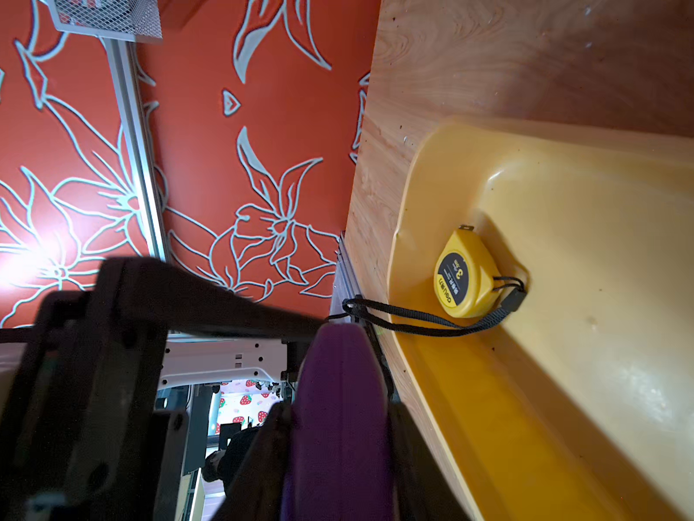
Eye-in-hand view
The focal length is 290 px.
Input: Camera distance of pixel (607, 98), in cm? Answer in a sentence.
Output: Along the camera's viewing axis, pixel (607, 98) is 15.0 centimeters out.
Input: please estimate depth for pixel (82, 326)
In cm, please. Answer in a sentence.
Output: Measured from the camera, pixel (82, 326) is 9.2 centimeters away.
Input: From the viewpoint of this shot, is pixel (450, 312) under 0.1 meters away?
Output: Nope.
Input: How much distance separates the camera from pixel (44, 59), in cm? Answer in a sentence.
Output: Pixel (44, 59) sits 46.3 centimeters from the camera.
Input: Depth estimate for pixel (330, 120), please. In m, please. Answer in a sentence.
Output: The range from the camera to pixel (330, 120) is 0.600 meters.
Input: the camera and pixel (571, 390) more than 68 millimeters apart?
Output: Yep.
